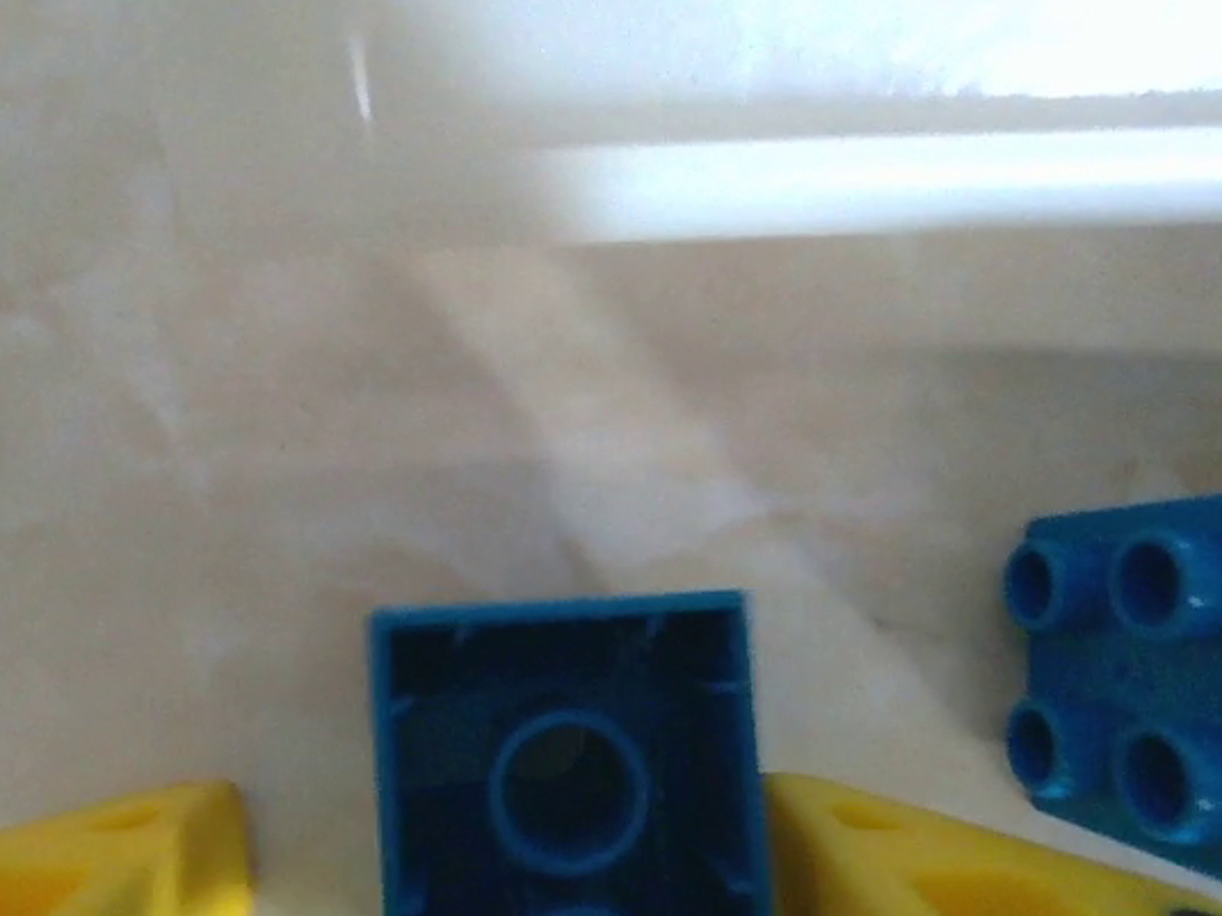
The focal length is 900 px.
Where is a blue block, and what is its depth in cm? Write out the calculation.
Location: (1118, 595)
Edges: (1118, 508), (1118, 837)
Apparent size = 837 - 508 = 329 px
Physical size: about 3.0 cm
Distance = focal length * physical size / apparent size = 900 * 3.0 / 329 = 8.2 cm
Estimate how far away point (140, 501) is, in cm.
9.8
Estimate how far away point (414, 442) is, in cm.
9.9
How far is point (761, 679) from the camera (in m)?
0.10
